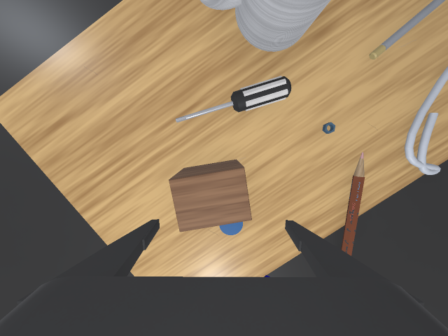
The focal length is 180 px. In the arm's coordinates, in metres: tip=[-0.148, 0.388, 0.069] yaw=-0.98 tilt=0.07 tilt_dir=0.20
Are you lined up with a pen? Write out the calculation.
Pen: pixel (405, 28)
Going straight down, the gripper lands at: (221, 199)
Gap right in the image ≈ 0.167 m
Gap up in the image ≈ 0.164 m
Image right, in the arm's axes = (cos(yaw), sin(yaw)) = (cos(-0.98), sin(-0.98)) = (0.557, -0.830)
Image up, in the arm's axes = (-sin(yaw), cos(yaw)) = (0.830, 0.557)
Move = gap right × image right + gap up × image up = 0.167 × (0.557, -0.830) + 0.164 × (0.830, 0.557) = (0.229, -0.047) m
Goal = tip + move = (-0.148, 0.388) + (0.229, -0.047) = (0.081, 0.341) m
Distance to move = √(0.229² + (-0.047)²) = 0.234 m
Lined up (within 0.02 m)? 0.234 ≥ 0.02, so no
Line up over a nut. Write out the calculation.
Nut: pixel (330, 125)
Going straight down, the gripper lands at: (221, 199)
Gap right in the image ≈ 0.109 m
Gap up in the image ≈ 0.078 m
Image right, in the arm's axes = (cos(yaw), sin(yaw)) = (cos(-0.98), sin(-0.98)) = (0.557, -0.830)
Image up, in the arm's axes = (-sin(yaw), cos(yaw)) = (0.830, 0.557)
Move = gap right × image right + gap up × image up = 0.109 × (0.557, -0.830) + 0.078 × (0.830, 0.557) = (0.125, -0.047) m
Goal = tip + move = (-0.148, 0.388) + (0.125, -0.047) = (-0.023, 0.341) m
Distance to move = √(0.125² + (-0.047)²) = 0.134 m
Lined up to begin with (within 0.02 m)? 0.134 ≥ 0.02, so no
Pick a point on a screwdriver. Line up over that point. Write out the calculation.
Screwdriver: pixel (252, 97)
Going straight down, the gripper lands at: (221, 199)
Gap right in the image ≈ 0.026 m
Gap up in the image ≈ 0.099 m
Image right, in the arm's axes = (cos(yaw), sin(yaw)) = (cos(-0.98), sin(-0.98)) = (0.557, -0.830)
Image up, in the arm's axes = (-sin(yaw), cos(yaw)) = (0.830, 0.557)
Move = gap right × image right + gap up × image up = 0.026 × (0.557, -0.830) + 0.099 × (0.830, 0.557) = (0.097, 0.034) m
Goal = tip + move = (-0.148, 0.388) + (0.097, 0.034) = (-0.051, 0.422) m
Distance to move = √(0.097² + 0.034²) = 0.103 m
Lined up to begin with (within 0.02 m)? 0.103 ≥ 0.02, so no
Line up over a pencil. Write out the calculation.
Pencil: pixel (353, 207)
Going straight down, the gripper lands at: (221, 199)
Gap right in the image ≈ 0.136 m
Gap up in the image ≈ -0.005 m
Image right, in the arm's axes = (cos(yaw), sin(yaw)) = (cos(-0.98), sin(-0.98)) = (0.557, -0.830)
Image up, in the arm's axes = (-sin(yaw), cos(yaw)) = (0.830, 0.557)
Move = gap right × image right + gap up × image up = 0.136 × (0.557, -0.830) + (-0.005) × (0.830, 0.557) = (0.072, -0.116) m
Goal = tip + move = (-0.148, 0.388) + (0.072, -0.116) = (-0.076, 0.272) m
Distance to move = √(0.072² + (-0.116)²) = 0.137 m
Lined up to begin with (within 0.02 m)? 0.137 ≥ 0.02, so no
